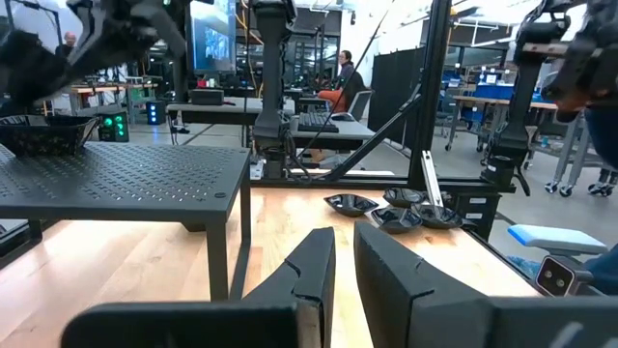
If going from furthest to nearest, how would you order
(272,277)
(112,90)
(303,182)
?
1. (112,90)
2. (303,182)
3. (272,277)

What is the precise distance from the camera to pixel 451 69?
4.318 meters

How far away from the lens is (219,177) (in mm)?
319

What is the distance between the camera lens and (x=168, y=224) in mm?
539

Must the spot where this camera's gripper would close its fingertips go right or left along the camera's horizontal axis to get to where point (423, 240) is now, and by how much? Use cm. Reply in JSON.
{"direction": "right", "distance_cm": 18.2}

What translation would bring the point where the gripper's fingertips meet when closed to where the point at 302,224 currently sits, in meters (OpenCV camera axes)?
(-0.026, 0.067, 0.463)

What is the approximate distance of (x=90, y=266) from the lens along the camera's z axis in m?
0.415

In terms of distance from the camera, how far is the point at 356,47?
14.081 ft

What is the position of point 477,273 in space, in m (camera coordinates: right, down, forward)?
(0.239, 0.137, 0.447)

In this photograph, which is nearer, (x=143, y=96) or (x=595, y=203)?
(x=595, y=203)

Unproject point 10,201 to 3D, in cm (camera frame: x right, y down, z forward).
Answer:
(-22.4, 1.8, 23.0)

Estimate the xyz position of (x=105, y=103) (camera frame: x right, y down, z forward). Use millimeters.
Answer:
(-2512, -898, 3778)

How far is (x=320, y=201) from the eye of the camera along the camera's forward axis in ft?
2.240

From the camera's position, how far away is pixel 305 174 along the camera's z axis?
2.617ft

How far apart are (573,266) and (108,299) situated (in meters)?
0.570

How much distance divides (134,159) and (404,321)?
36.8 cm

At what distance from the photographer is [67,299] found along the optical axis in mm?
353

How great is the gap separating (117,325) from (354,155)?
0.741m

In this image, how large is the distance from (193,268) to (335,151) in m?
0.861

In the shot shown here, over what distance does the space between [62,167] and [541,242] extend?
0.733 m

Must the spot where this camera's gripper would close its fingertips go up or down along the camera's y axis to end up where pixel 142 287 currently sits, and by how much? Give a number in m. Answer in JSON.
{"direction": "down", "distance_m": 0.115}

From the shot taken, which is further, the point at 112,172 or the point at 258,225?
the point at 258,225

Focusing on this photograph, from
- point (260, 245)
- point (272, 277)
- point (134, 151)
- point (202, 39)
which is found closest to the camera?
point (272, 277)

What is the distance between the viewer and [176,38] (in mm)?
334

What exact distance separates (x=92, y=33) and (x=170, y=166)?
17.2 centimetres

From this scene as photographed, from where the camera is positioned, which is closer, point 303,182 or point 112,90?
point 303,182

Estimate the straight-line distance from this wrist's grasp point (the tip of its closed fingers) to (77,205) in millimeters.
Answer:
222
